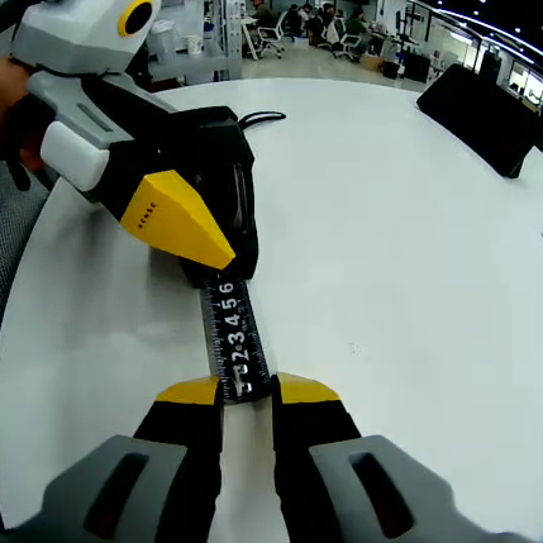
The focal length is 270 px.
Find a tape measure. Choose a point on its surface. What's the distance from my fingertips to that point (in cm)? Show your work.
Where the fingertips would meet: at (247, 372), depth: about 12.5 cm
Tape measure: at (233, 337), depth: about 12.1 cm
Forward = object depth - fingertip depth = 12.1 - 12.5 = -0.4 cm
Right of the fingertips: about -0.7 cm
Down from the fingertips: about -2.1 cm
Total distance = sqrt(forward^2 + right^2 + down^2) = sqrt((-0.4)^2 + (-0.7)^2 + (-2.1)^2) = 2.2 cm
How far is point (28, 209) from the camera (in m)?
0.21
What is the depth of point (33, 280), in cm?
16.6
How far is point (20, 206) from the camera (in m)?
0.20
